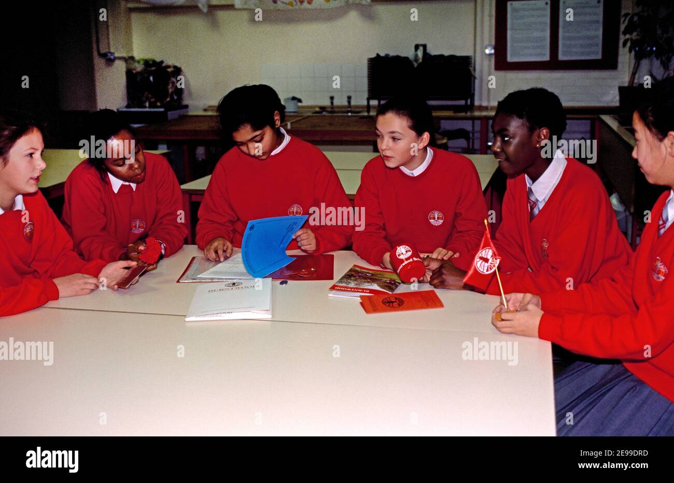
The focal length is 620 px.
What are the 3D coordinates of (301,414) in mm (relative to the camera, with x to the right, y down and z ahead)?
(-67, 327, 1157)

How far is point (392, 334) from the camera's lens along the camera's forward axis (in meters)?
1.48

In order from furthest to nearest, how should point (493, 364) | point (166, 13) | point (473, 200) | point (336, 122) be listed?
1. point (166, 13)
2. point (336, 122)
3. point (473, 200)
4. point (493, 364)

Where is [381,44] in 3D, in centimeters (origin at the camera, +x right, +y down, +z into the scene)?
(43, -189, 588)

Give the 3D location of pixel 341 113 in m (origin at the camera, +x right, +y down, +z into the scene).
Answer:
(0.05, -1.20, 5.79)

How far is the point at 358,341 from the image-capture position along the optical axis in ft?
4.75

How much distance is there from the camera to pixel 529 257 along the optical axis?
1979 mm

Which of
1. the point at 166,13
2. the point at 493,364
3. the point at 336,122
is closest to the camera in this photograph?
the point at 493,364

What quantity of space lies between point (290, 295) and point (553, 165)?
903 mm

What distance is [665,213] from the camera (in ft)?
4.84

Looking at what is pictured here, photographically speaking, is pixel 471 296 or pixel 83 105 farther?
pixel 83 105

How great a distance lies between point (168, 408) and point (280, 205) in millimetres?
1393

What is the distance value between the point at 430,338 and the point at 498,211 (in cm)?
228

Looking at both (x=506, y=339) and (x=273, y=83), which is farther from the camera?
(x=273, y=83)

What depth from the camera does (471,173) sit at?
2.29 m

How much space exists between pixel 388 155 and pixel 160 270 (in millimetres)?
870

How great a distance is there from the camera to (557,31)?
223 inches

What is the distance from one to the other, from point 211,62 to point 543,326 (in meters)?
5.53

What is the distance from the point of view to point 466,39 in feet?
19.0

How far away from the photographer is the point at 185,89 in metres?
6.41

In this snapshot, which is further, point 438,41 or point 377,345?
point 438,41
